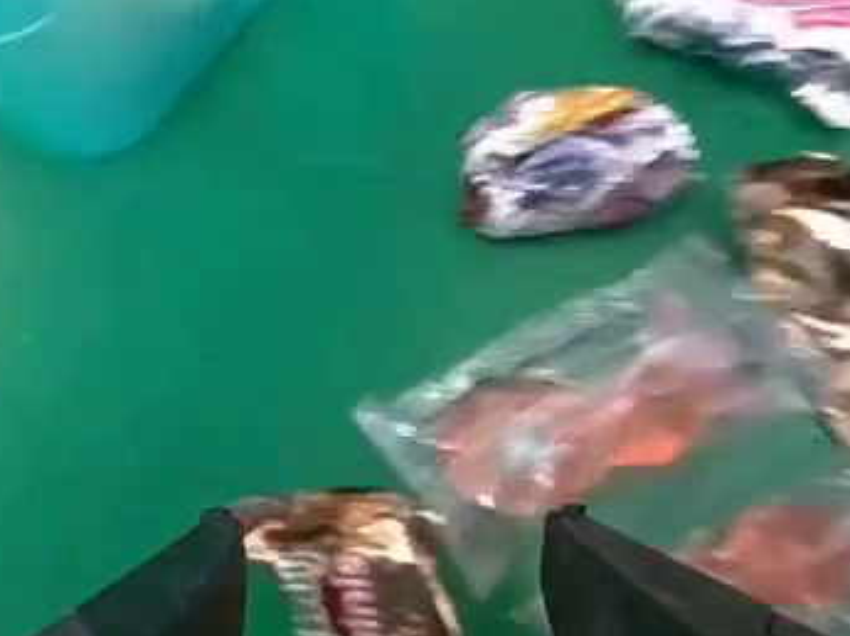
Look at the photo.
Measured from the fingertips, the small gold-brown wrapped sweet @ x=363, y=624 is 1.6 cm away.
